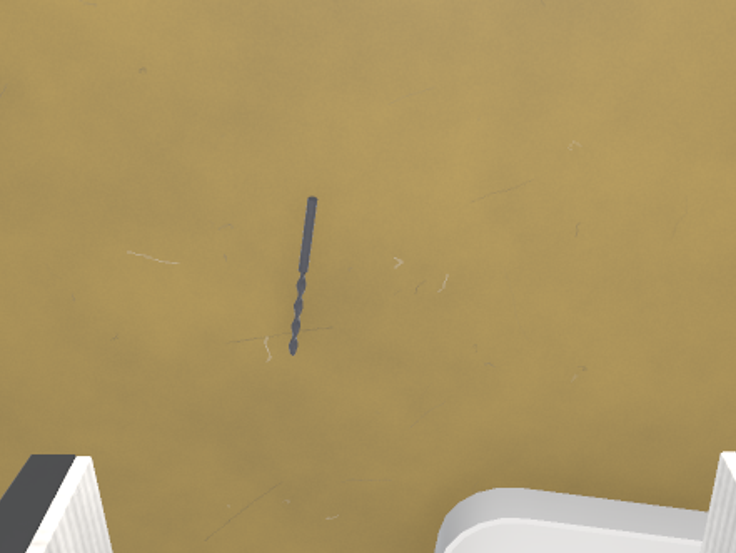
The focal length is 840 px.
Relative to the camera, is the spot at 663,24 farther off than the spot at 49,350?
no
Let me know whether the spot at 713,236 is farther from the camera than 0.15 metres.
yes
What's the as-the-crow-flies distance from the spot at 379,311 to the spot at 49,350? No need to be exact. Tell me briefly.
Estimated: 0.11 metres.
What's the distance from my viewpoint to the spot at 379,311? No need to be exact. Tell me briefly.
About 0.27 metres.
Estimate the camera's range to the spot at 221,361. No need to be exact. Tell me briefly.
Somewhere near 0.28 metres.
